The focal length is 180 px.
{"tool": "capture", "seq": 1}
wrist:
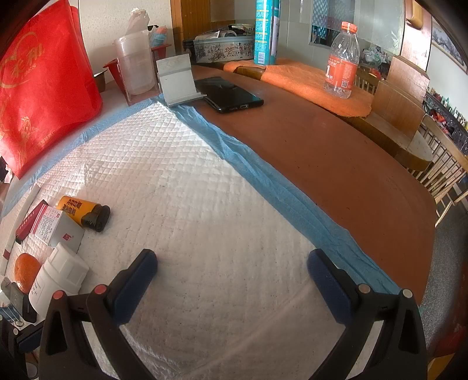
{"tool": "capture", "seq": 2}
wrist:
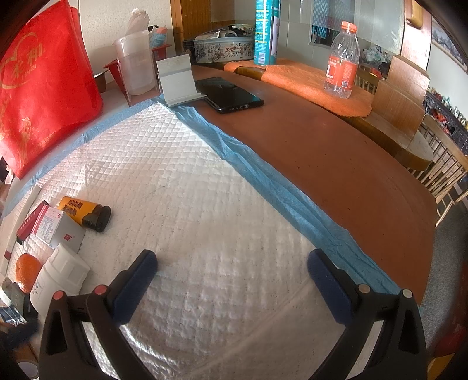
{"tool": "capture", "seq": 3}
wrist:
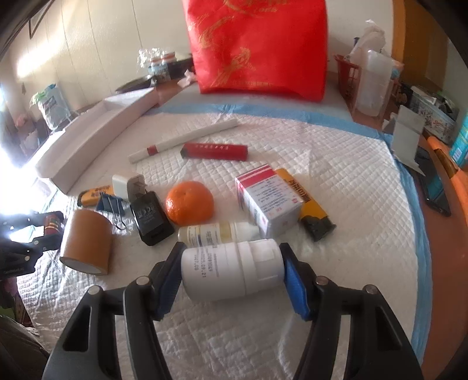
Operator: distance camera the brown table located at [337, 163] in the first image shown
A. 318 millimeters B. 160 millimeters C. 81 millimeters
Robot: B
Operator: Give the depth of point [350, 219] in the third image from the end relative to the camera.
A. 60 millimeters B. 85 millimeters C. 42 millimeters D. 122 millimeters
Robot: D
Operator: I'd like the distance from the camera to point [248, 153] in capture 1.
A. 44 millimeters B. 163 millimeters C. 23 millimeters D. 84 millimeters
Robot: B
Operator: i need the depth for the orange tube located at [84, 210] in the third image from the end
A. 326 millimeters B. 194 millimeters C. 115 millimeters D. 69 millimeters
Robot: C
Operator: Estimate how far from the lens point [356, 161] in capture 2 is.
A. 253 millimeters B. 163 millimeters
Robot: B
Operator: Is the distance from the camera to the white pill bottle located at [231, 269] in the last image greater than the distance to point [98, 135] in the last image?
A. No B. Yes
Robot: A
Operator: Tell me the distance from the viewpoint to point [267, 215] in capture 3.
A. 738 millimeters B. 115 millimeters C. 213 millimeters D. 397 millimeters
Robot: B
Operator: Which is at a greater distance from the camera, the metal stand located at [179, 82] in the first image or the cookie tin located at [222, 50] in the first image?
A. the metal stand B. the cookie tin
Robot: B
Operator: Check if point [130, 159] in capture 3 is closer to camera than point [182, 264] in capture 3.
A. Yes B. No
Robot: B
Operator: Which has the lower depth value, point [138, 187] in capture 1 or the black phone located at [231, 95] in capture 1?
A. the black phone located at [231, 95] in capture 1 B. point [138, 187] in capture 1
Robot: B
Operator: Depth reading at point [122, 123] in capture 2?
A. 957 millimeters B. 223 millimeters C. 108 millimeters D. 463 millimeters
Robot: B
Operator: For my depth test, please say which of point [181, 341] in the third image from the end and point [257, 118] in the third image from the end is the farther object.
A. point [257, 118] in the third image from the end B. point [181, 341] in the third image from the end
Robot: A
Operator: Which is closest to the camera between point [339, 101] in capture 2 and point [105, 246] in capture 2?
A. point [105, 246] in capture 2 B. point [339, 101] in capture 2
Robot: A
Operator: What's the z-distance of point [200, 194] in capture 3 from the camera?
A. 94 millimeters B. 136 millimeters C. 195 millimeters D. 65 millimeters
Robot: B
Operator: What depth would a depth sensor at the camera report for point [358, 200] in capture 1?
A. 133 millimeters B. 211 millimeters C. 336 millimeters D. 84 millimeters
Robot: A
